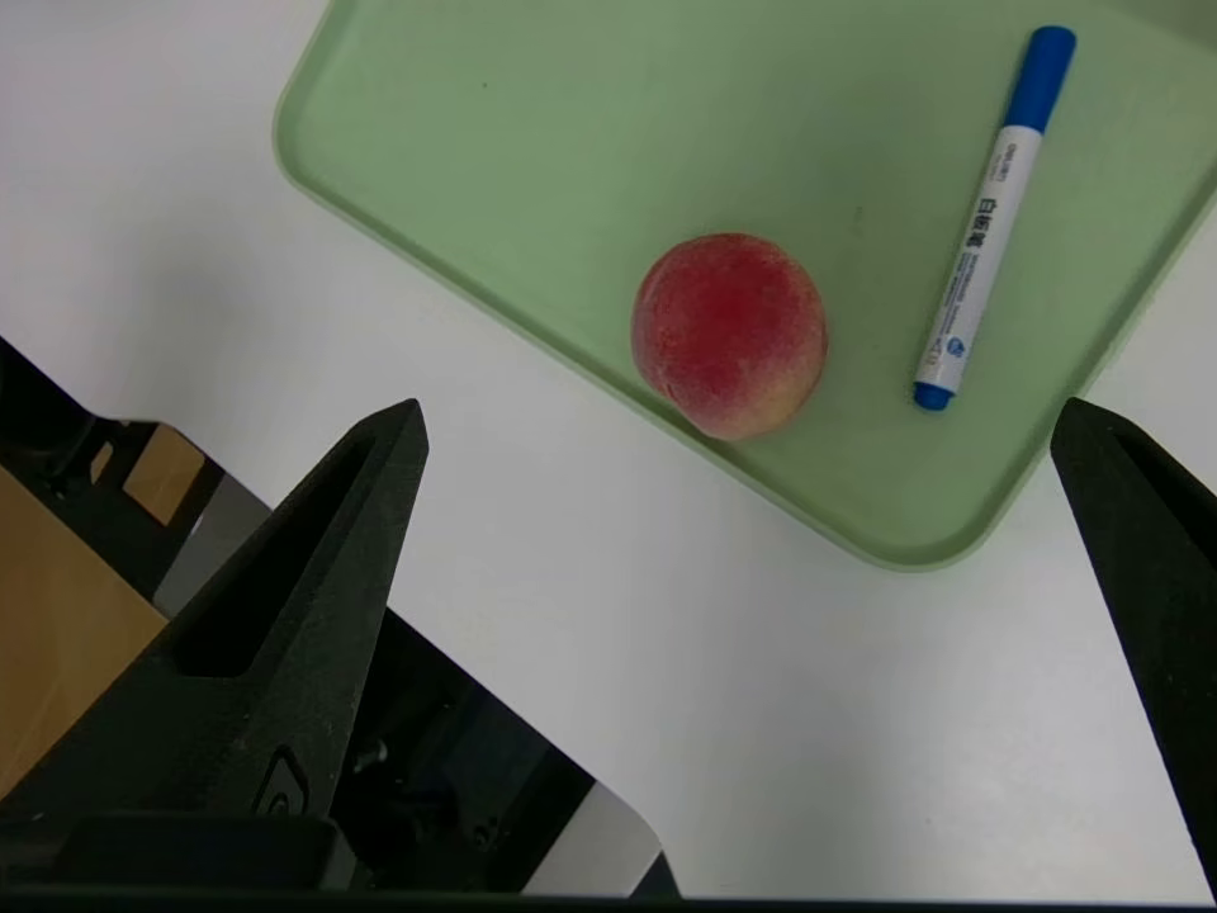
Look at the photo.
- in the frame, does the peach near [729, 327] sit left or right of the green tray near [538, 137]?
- right
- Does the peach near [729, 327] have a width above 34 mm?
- yes
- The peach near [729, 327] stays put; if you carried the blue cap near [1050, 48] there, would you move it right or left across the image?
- left
